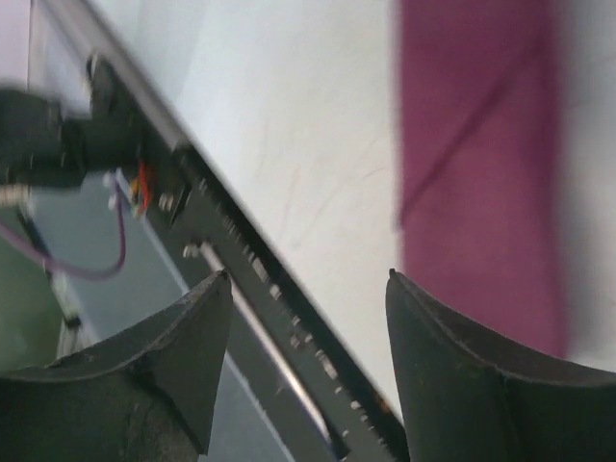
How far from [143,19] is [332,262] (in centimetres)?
30.2

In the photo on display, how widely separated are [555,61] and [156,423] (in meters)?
0.21

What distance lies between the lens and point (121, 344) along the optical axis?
84 millimetres

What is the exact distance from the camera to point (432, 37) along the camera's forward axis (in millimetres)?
216

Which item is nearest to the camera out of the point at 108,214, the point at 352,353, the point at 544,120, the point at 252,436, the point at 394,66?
the point at 544,120

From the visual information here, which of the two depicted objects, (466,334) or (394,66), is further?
(394,66)

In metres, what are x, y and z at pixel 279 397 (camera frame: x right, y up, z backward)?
(-0.026, -0.155, -0.385)

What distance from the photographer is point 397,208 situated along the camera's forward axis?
0.840 ft

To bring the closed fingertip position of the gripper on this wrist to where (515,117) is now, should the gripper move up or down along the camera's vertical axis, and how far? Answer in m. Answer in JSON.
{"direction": "up", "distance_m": 0.071}

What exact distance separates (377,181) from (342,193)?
0.101ft

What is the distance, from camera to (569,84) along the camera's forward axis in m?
0.18

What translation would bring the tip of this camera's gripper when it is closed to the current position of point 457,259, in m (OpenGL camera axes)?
(0.085, 0.001, -0.086)

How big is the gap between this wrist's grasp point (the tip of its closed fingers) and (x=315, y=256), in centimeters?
16.7

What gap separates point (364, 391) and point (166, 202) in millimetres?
271

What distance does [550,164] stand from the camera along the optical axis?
0.19 metres

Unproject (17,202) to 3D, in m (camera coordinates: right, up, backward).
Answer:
(-0.617, 0.060, -0.880)

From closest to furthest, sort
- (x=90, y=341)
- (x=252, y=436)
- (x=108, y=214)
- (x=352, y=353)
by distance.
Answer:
(x=352, y=353) → (x=252, y=436) → (x=108, y=214) → (x=90, y=341)

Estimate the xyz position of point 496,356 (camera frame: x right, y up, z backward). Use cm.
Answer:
(3.5, -2.3, -7.6)

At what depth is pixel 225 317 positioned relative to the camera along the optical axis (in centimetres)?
13.8

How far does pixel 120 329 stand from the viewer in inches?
25.03

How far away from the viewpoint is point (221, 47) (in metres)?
0.33

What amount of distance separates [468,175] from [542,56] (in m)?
0.06

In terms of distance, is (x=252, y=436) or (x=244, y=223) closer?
(x=244, y=223)

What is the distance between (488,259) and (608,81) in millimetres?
98

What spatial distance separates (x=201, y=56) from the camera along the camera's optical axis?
352 mm

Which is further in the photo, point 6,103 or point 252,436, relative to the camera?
point 252,436

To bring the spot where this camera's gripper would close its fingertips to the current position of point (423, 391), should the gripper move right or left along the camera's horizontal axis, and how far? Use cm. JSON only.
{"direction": "right", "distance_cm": 2.8}
